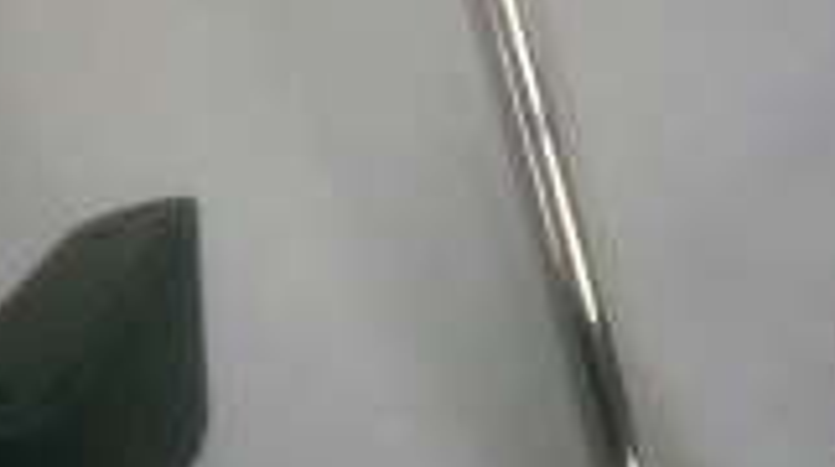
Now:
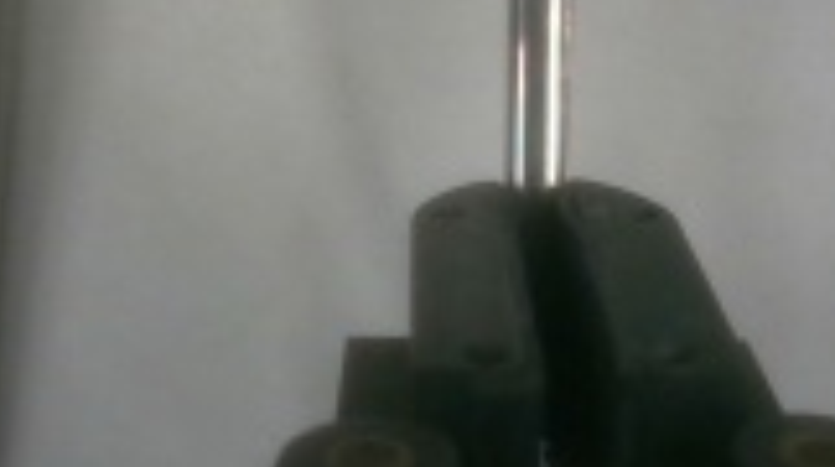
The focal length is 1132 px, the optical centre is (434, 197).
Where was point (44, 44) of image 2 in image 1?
out of view
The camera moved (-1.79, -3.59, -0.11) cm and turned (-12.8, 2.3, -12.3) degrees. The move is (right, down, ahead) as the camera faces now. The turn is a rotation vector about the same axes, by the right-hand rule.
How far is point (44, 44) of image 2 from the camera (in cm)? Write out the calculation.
Same point in image 1: out of view, so can't triangulate
Depth ~ 15.0 cm
